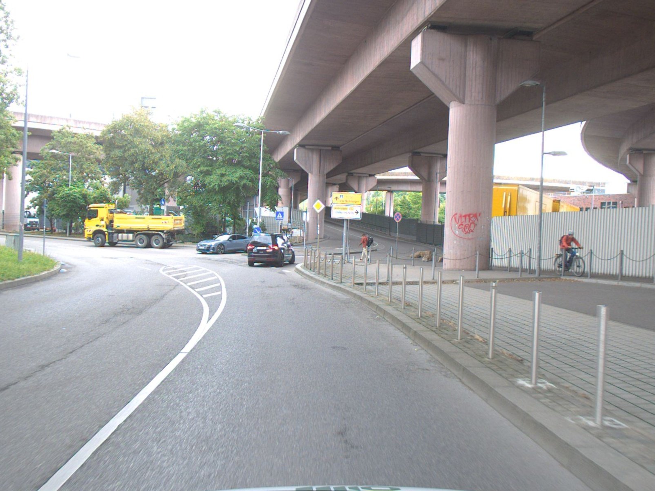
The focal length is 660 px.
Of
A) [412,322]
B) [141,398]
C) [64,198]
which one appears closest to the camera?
[141,398]

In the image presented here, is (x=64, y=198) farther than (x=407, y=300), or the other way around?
(x=64, y=198)

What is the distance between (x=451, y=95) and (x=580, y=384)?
22648 millimetres

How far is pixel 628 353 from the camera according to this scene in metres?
9.00

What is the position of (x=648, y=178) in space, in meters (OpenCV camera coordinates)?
(30.14, -6.04, 62.72)

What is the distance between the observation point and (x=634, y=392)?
682 centimetres

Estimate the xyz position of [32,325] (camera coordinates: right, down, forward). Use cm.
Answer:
(-512, 133, 1140)

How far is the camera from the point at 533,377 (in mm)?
7092

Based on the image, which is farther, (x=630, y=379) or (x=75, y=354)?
(x=75, y=354)

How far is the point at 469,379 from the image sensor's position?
7591mm

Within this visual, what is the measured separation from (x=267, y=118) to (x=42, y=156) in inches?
982

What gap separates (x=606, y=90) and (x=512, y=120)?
12.5m

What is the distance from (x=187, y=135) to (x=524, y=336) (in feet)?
182

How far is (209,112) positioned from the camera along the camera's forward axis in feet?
209

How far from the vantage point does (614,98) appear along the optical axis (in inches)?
1678

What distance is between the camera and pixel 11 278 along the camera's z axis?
19954 millimetres

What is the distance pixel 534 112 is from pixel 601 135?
88.7 ft

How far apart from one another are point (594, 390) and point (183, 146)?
5876 cm

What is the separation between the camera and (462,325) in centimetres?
1195

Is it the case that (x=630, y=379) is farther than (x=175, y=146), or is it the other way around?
(x=175, y=146)

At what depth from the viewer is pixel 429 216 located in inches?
3052

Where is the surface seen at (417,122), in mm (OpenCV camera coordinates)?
(9801, -12735, 71922)

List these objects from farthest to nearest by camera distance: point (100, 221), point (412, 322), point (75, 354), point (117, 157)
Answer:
1. point (117, 157)
2. point (100, 221)
3. point (412, 322)
4. point (75, 354)
